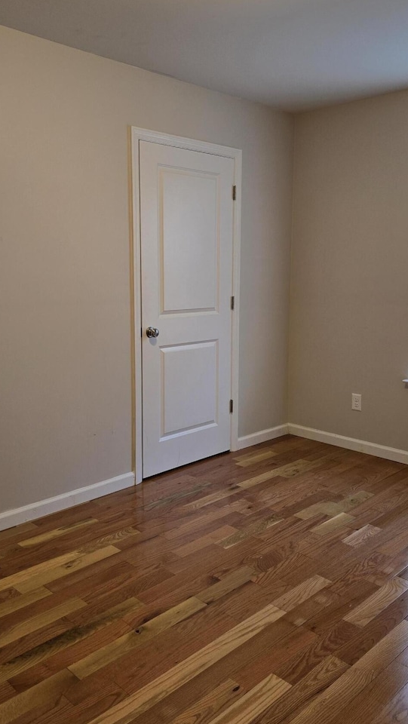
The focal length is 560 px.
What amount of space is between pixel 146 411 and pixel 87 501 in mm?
640

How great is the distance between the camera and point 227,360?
3.95 m

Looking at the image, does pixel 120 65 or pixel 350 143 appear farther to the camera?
pixel 350 143

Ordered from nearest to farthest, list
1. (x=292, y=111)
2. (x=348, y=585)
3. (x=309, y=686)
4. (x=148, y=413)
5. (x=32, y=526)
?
(x=309, y=686)
(x=348, y=585)
(x=32, y=526)
(x=148, y=413)
(x=292, y=111)

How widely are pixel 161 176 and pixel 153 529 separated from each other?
6.65 feet

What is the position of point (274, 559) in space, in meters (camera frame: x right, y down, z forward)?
(0.32, 0.91, 2.58)

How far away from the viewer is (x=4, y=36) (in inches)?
100

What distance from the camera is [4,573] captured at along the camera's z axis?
2.44 meters

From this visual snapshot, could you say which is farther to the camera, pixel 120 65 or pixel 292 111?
pixel 292 111

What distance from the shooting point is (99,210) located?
303 centimetres

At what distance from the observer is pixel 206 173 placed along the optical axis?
3583 mm

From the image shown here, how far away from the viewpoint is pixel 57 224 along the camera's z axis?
2.86 metres

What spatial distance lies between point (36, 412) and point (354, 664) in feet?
6.13

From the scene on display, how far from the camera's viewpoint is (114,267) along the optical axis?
315cm

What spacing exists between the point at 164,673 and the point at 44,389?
1.56 m

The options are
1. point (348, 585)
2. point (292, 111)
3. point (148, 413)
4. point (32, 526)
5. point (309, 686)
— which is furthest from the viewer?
point (292, 111)

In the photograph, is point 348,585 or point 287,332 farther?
point 287,332

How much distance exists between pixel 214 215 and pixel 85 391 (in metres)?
1.47

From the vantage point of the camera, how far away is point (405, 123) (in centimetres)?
359

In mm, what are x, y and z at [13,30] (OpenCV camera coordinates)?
(-899, -1568, 2579)

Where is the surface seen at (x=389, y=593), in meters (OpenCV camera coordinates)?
(0.77, 0.96, 2.33)

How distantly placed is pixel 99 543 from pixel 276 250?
254 cm

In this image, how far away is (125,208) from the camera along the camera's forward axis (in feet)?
10.4
